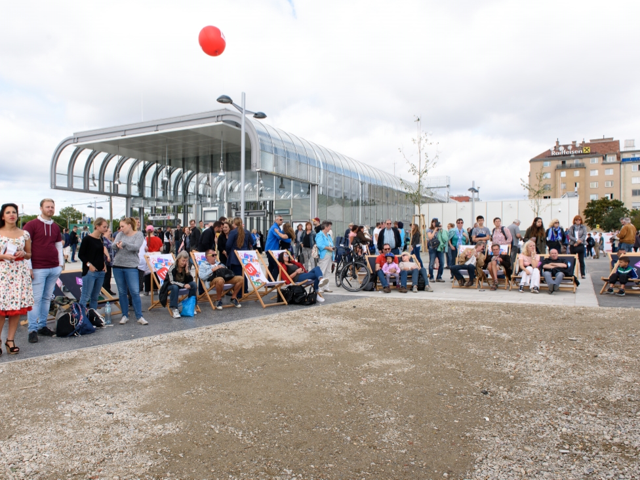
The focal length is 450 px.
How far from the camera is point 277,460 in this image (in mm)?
2713

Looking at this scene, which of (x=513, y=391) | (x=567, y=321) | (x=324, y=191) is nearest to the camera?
(x=513, y=391)

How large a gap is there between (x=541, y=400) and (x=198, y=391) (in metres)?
2.81

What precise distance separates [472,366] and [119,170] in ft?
93.4

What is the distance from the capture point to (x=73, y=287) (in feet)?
24.8

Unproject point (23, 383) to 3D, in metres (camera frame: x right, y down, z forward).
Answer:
(-2.69, 1.30, 4.04)

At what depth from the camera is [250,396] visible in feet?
12.2

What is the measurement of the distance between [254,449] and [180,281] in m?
5.17

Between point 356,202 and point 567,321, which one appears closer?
point 567,321

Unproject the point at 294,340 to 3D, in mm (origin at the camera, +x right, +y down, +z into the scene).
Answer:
(-326, 1257, 5631)

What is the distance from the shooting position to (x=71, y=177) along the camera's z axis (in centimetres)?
2606

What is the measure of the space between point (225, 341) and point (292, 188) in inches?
718

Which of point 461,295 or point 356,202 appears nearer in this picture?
point 461,295

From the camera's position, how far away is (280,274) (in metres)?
9.71

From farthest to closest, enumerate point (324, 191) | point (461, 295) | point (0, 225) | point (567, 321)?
point (324, 191) → point (461, 295) → point (567, 321) → point (0, 225)

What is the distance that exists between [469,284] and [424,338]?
20.2 ft

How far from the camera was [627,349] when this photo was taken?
16.7ft

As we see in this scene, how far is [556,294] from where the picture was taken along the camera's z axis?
10.1 meters

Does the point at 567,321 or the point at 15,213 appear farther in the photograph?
the point at 567,321

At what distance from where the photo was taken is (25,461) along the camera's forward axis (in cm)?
266

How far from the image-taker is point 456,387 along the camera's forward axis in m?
3.93

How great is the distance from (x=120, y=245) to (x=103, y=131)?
19.7 m

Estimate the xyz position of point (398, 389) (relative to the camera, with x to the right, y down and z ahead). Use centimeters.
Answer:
(67, 128, 387)
